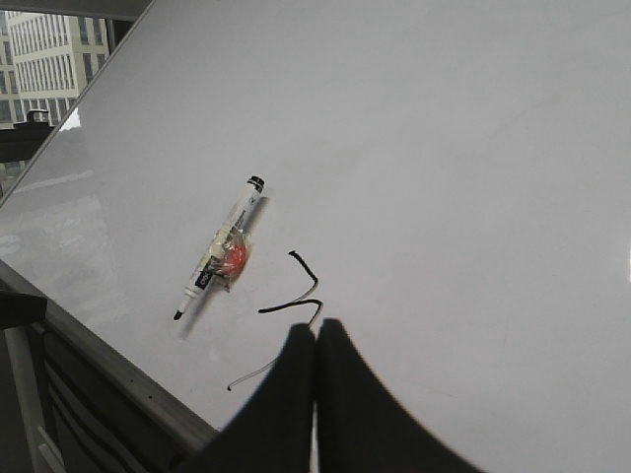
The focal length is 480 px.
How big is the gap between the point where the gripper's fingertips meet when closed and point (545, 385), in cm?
18.3

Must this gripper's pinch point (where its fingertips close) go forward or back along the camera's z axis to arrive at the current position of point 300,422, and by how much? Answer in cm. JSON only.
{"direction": "back", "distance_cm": 4.5}

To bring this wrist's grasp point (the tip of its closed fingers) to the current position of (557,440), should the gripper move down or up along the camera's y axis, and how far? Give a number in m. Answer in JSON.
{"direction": "down", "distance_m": 0.072}

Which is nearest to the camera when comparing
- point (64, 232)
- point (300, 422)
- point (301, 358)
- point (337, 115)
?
point (300, 422)

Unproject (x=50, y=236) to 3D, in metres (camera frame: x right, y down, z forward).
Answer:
(-0.364, 0.013, 0.659)

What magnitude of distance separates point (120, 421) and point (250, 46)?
1.515ft

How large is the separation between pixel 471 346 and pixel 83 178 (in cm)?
61.0

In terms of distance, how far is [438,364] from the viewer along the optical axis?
11.22 inches

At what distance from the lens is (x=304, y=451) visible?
6.5 cm

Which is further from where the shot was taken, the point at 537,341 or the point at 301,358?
the point at 537,341

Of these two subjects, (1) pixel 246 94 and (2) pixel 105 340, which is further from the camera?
(1) pixel 246 94

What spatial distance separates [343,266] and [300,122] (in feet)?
0.582

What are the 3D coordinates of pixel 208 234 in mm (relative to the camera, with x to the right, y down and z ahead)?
(-107, 8, 468)

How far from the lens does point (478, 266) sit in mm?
300

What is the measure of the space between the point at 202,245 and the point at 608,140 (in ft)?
1.115

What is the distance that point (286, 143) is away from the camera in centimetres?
46.8

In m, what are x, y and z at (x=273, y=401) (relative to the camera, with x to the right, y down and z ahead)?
(-0.007, 0.028, 0.079)

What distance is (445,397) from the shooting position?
0.274m

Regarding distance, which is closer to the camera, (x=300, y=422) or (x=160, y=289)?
(x=300, y=422)

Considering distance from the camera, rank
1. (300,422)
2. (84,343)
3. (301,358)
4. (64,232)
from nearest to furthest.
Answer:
(300,422), (301,358), (84,343), (64,232)

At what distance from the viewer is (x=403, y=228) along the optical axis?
34.4cm

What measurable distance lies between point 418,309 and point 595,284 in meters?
0.099

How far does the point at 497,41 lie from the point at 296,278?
0.242 meters

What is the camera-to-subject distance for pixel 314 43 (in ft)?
1.727

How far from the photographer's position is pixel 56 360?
0.695 metres

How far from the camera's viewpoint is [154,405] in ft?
1.246

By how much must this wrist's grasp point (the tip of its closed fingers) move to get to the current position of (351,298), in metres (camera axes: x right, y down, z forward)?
(0.022, 0.019, 0.222)
